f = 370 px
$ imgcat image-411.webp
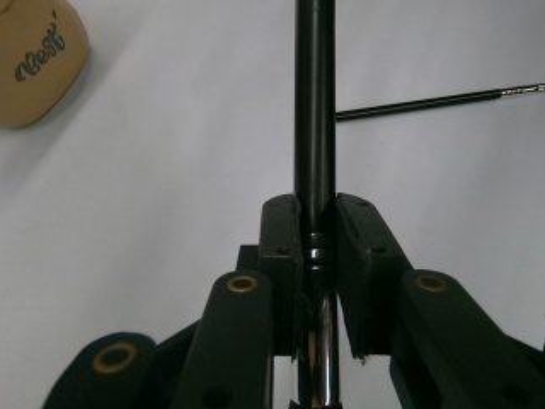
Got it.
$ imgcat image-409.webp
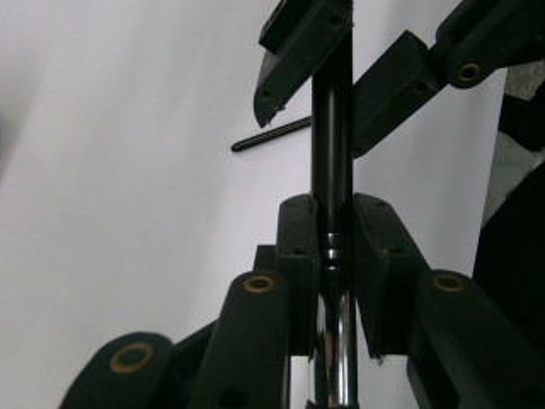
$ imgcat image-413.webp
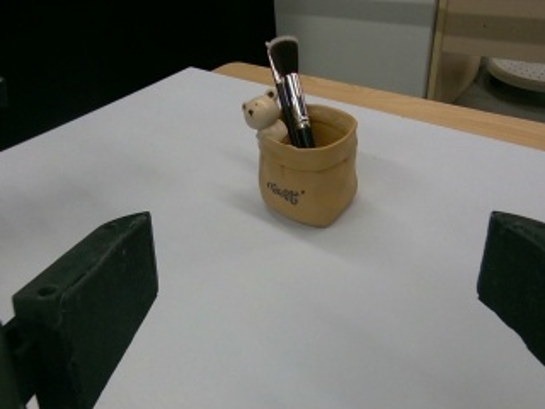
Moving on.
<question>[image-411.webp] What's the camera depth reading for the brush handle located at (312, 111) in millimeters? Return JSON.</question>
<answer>{"estimate_mm": 88}</answer>
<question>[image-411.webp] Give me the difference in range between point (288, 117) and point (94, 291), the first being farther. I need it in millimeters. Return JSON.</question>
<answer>{"estimate_mm": 30}</answer>
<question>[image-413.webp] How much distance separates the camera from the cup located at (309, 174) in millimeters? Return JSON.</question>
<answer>{"estimate_mm": 272}</answer>
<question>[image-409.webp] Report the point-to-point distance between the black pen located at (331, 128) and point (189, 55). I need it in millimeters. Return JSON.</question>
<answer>{"estimate_mm": 172}</answer>
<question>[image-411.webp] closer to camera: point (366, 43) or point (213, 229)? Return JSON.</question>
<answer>{"estimate": "point (213, 229)"}</answer>
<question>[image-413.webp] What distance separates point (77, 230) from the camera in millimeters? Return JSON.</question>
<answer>{"estimate_mm": 346}</answer>
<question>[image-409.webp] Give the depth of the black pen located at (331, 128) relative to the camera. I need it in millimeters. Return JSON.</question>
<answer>{"estimate_mm": 92}</answer>
